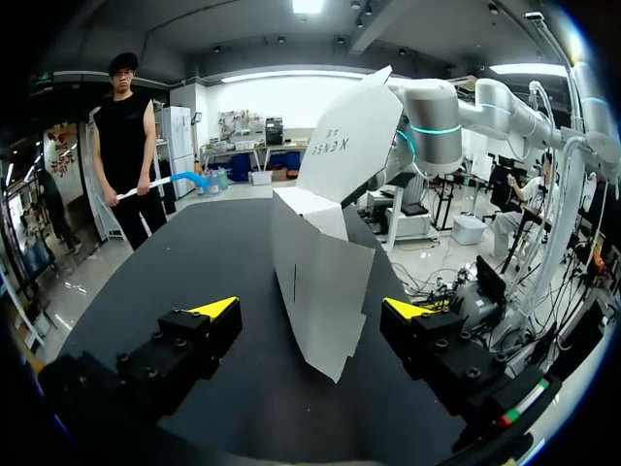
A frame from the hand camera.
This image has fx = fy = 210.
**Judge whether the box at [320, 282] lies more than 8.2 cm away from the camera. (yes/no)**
yes

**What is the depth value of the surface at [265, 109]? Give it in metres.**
It's 4.16 m away.

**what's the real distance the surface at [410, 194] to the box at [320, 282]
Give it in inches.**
My estimate is 80 in.

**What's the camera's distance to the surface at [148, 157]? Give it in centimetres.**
Depth: 81 cm.

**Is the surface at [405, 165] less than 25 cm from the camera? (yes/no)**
no

